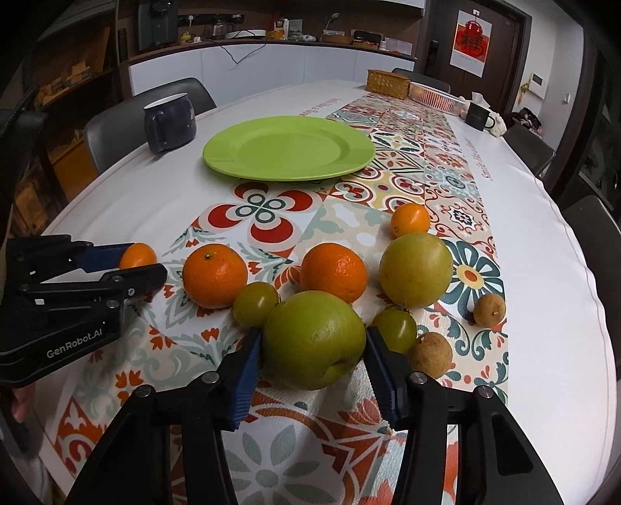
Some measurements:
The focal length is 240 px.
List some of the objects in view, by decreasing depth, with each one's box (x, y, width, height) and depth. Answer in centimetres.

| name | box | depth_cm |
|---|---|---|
| gray chair | [392, 68, 59, 26] | 95.3 |
| brown wicker basket | [366, 70, 44, 29] | 68.1 |
| white plastic basket | [410, 82, 55, 34] | 67.2 |
| black mug | [465, 103, 31, 28] | 59.6 |
| green plate | [203, 116, 172, 65] | 28.6 |
| dark blue mug | [144, 93, 52, 61] | 26.7 |
| brown longan | [473, 293, 33, 35] | 13.2 |
| green grape | [232, 281, 48, 47] | 12.3 |
| green grape | [371, 308, 46, 46] | 12.1 |
| brown longan | [406, 332, 47, 48] | 11.0 |

